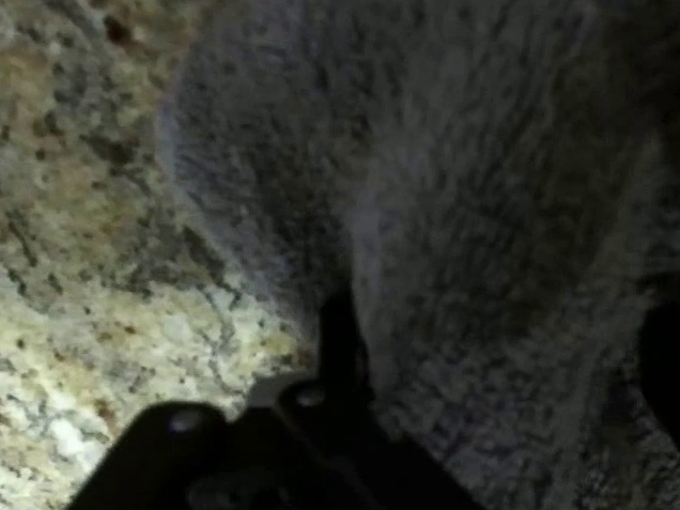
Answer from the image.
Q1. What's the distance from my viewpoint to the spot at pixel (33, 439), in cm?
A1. 21.3

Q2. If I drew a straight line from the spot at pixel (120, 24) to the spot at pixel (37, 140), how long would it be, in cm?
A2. 3.3

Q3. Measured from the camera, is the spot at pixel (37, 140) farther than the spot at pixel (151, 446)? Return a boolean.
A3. true

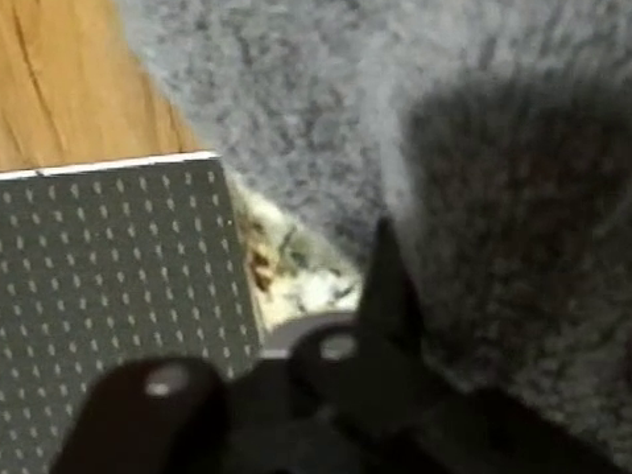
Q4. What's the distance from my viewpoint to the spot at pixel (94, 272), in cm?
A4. 121.2

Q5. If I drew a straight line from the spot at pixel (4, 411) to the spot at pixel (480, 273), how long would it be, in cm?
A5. 124.7

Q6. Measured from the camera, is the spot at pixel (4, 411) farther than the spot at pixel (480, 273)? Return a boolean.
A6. true

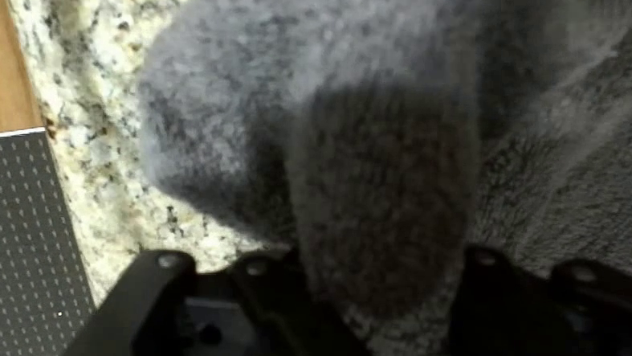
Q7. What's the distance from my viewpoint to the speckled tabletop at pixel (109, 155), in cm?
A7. 22.6

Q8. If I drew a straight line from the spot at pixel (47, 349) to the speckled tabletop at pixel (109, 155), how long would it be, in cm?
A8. 123.5

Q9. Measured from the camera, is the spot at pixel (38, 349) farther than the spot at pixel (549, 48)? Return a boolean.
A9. true

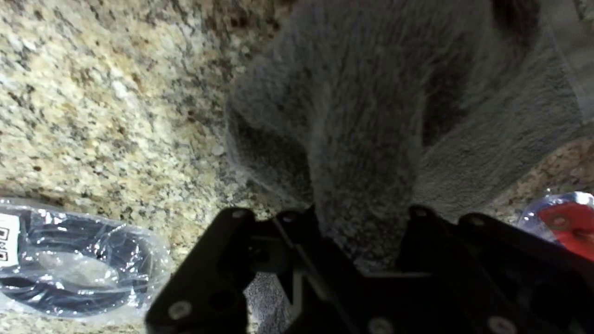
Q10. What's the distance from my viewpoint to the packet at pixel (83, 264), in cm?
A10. 32.2

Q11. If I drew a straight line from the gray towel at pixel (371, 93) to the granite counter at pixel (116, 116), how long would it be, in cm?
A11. 19.1

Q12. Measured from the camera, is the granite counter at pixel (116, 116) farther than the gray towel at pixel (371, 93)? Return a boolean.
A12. true

